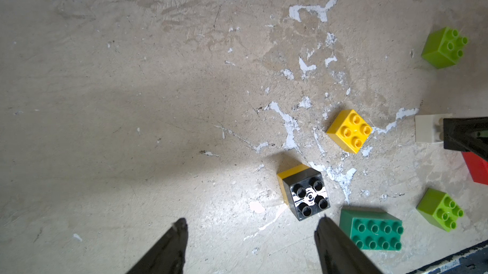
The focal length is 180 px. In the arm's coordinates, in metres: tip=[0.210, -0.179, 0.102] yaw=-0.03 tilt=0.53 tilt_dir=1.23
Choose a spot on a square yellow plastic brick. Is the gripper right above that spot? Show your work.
Square yellow plastic brick: pixel (349, 132)
Where the gripper would land: (240, 181)
Gap right in the image ≈ 0.110 m
Gap up in the image ≈ 0.047 m
Image right, in the arm's axes = (cos(yaw), sin(yaw)) = (cos(-0.03), sin(-0.03)) = (1.000, -0.030)
Image up, in the arm's axes = (-sin(yaw), cos(yaw)) = (0.030, 1.000)
Move = gap right · image right + gap up · image up = 0.110 · (1.000, -0.030) + 0.047 · (0.030, 1.000) = (0.111, 0.044) m
Target = tip + move = (0.210, -0.179) + (0.111, 0.044) = (0.321, -0.135) m
Distance to move = √(0.111² + 0.044²) = 0.119 m
Lined up (within 0.02 m)? 0.119 ≥ 0.02, so no
